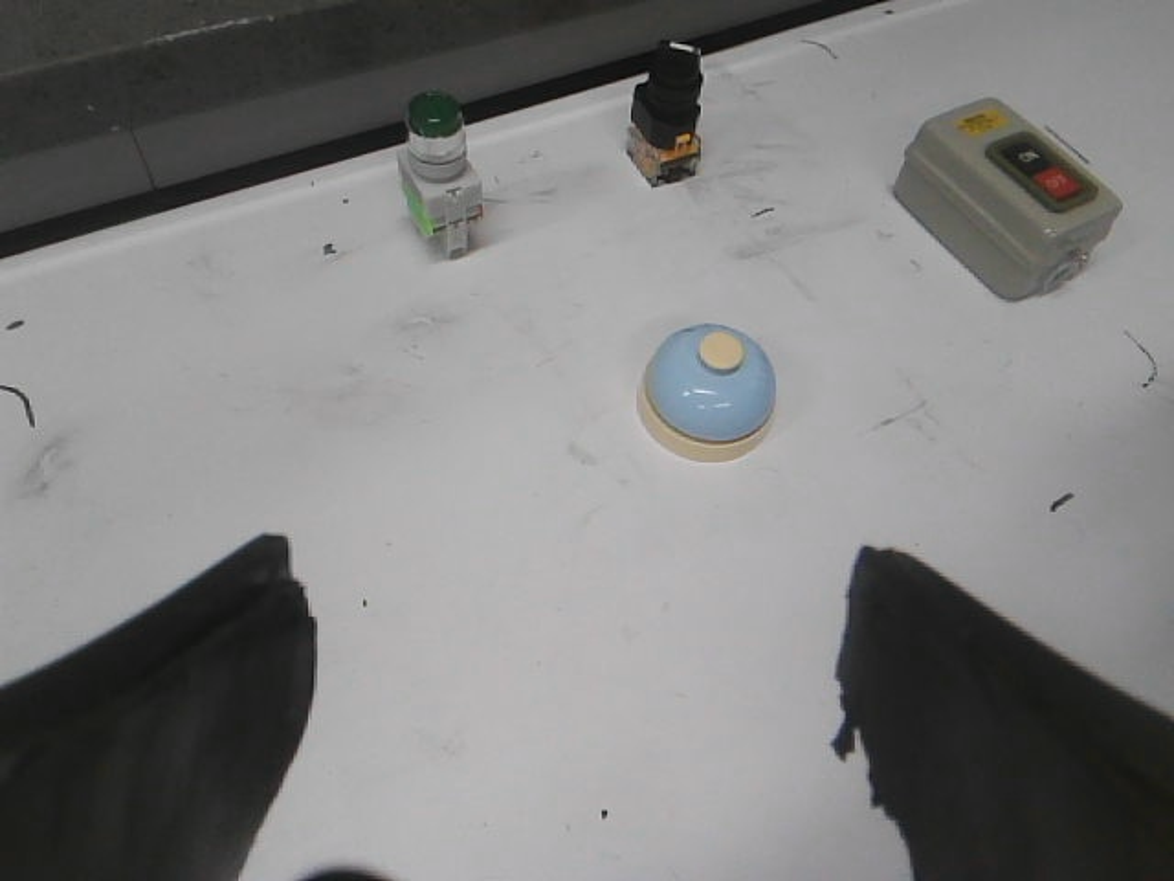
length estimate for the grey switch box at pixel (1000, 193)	11 cm
